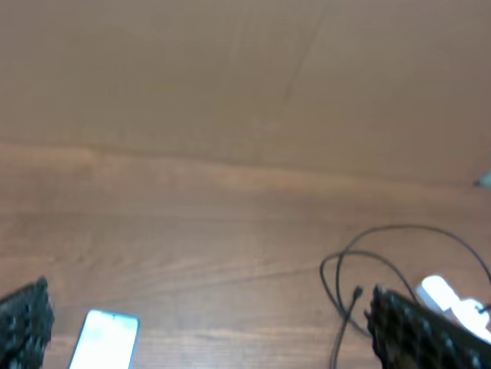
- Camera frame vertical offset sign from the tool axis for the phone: down
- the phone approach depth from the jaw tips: 25.5 cm
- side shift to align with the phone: left: 14.3 cm
